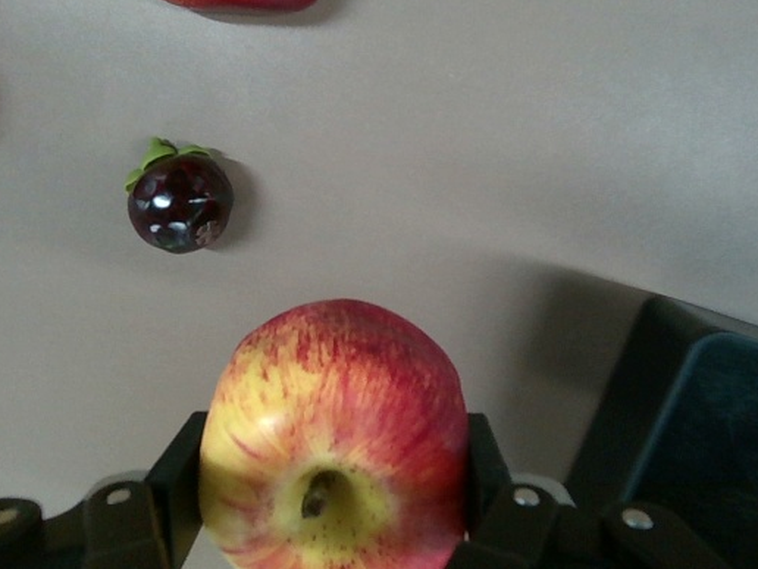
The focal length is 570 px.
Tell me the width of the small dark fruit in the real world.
From the image, the width of the small dark fruit is estimated at 2.3 in.
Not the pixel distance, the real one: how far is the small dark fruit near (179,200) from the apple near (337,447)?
The 3D distance between the small dark fruit and the apple comes to 9.1 in.
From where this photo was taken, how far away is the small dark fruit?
The camera is separated from the small dark fruit by 12.7 in.
